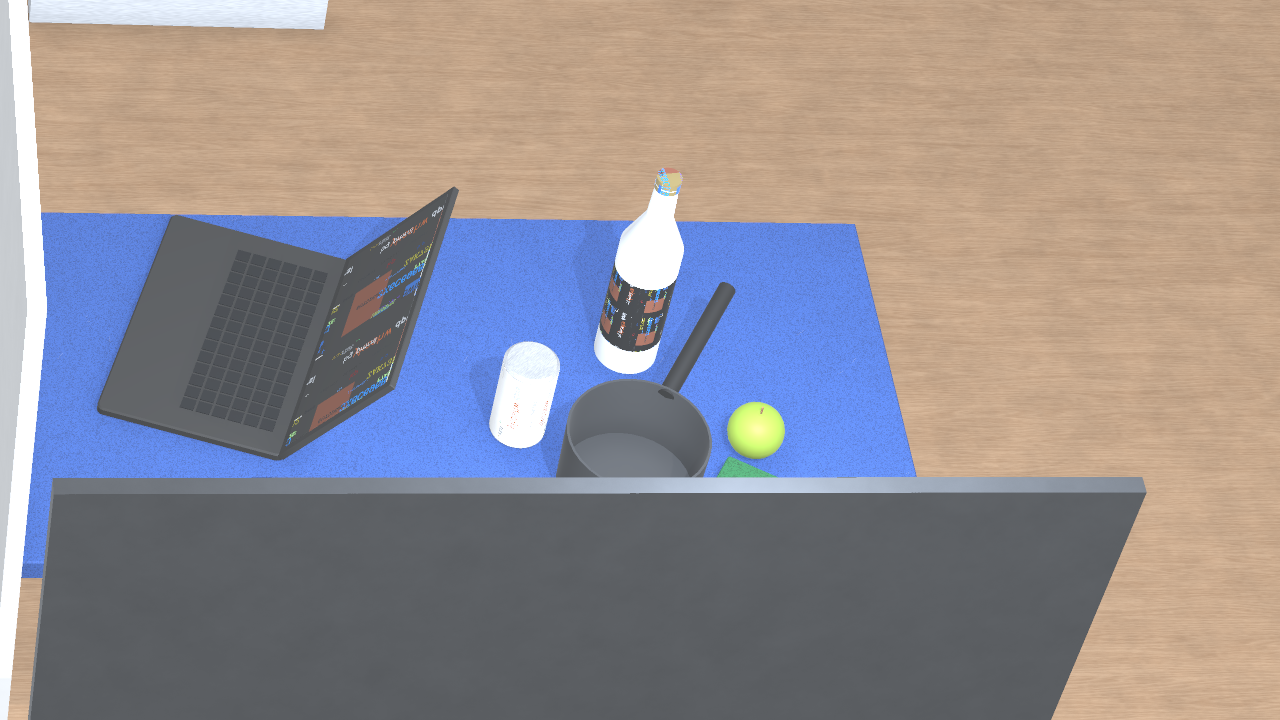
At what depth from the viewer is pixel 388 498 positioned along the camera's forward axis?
3.839 meters

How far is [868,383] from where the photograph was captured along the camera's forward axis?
482.6cm

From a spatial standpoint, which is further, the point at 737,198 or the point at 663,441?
the point at 737,198

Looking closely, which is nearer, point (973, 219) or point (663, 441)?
point (663, 441)

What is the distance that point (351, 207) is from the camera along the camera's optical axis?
5887 mm

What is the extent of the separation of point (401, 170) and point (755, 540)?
208.9 centimetres

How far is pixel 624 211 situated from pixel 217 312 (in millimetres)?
1375

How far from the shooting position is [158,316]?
468.1cm

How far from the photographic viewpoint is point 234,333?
15.368 feet

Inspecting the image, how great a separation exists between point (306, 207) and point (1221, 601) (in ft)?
4.759

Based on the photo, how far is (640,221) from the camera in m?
4.622

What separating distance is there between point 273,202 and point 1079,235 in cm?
124.1

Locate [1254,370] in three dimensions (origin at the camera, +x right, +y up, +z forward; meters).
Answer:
(0.924, -0.016, 5.990)

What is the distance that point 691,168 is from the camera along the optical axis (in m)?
6.066

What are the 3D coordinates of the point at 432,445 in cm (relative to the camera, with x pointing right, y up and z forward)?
(-24.2, -10.0, 463.9)

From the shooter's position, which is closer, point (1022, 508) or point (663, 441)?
point (1022, 508)

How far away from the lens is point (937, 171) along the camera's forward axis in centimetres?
615.6
